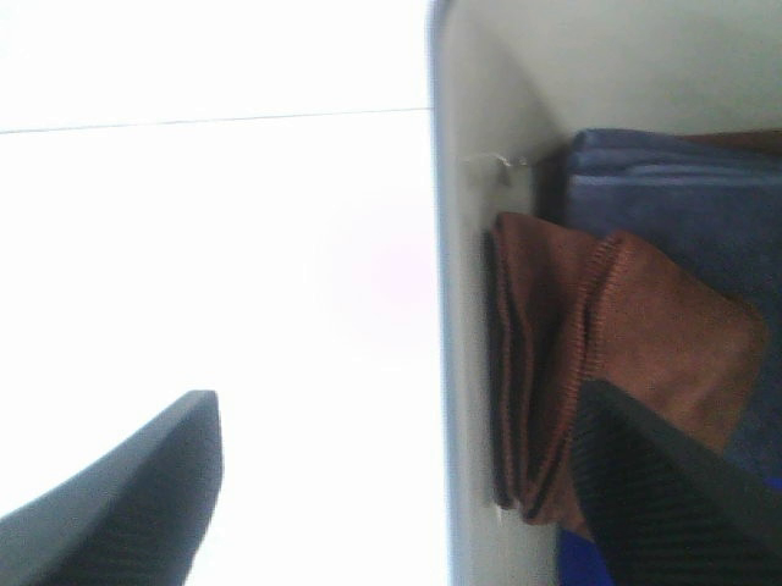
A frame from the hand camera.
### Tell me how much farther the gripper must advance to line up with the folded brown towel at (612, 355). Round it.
About 6 inches.

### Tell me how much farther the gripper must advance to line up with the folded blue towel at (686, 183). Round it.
About 9 inches.

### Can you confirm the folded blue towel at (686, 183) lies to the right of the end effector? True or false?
true

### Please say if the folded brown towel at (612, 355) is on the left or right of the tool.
Confirmed: right.

